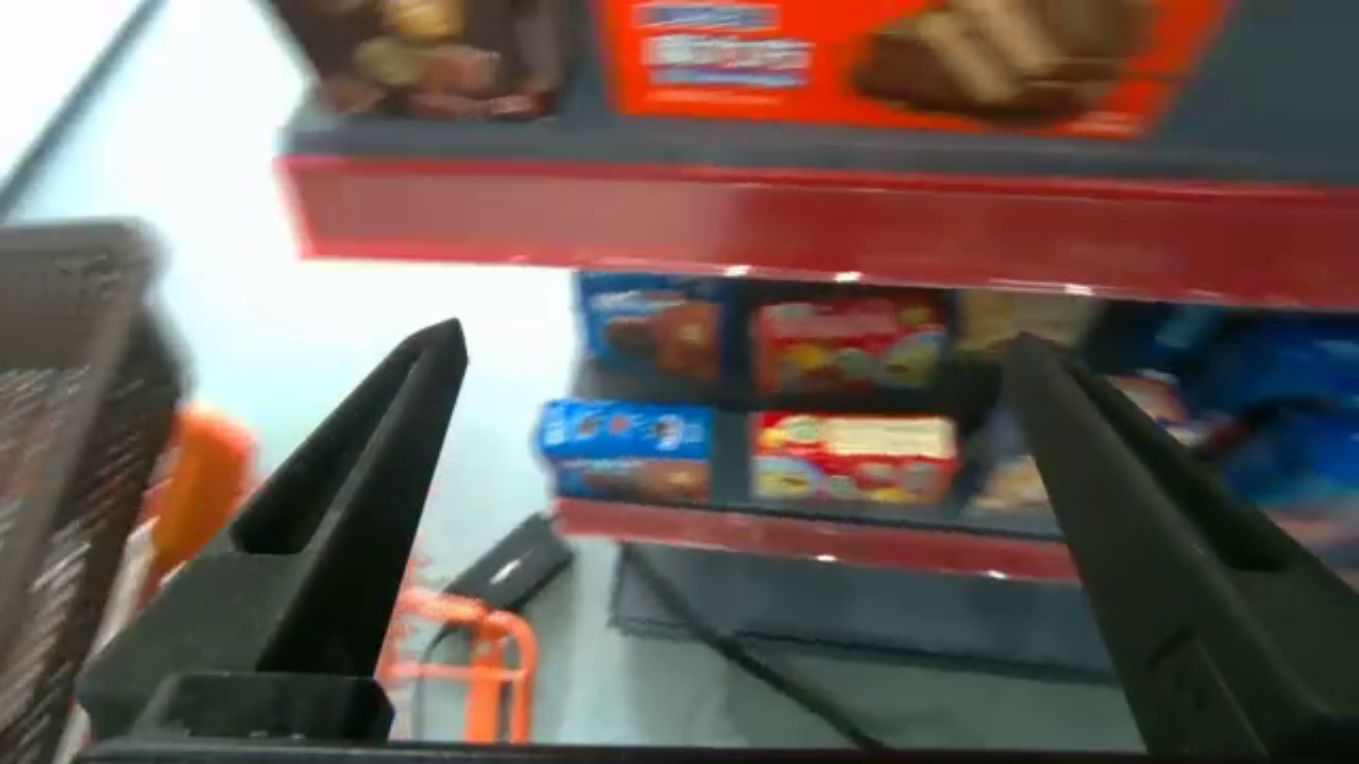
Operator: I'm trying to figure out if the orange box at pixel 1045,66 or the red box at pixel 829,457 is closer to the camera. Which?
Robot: the orange box
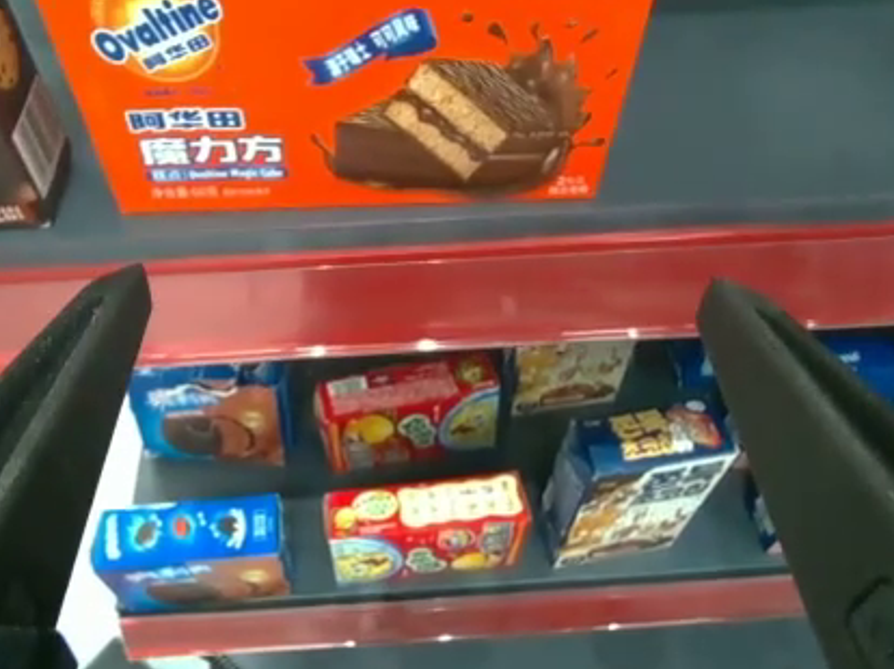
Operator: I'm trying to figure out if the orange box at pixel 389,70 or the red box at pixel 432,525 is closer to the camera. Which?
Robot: the orange box
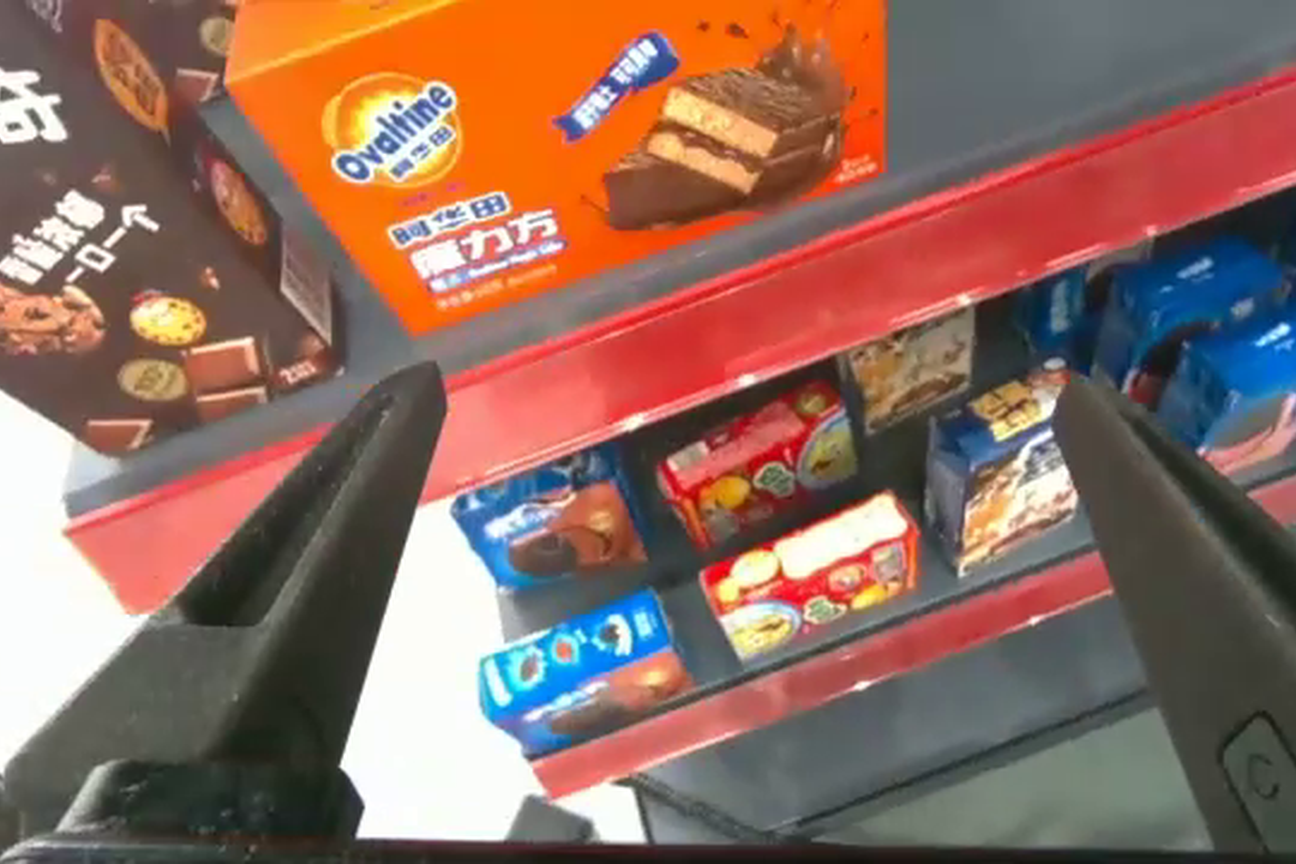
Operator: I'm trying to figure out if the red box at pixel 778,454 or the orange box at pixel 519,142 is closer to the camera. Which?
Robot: the orange box
